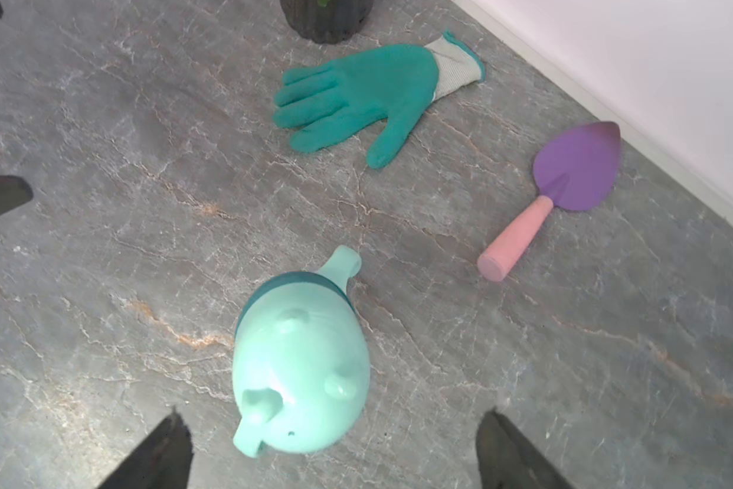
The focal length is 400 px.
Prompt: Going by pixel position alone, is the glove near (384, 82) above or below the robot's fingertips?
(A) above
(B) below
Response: (A)

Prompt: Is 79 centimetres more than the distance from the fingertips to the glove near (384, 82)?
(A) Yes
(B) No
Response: (A)

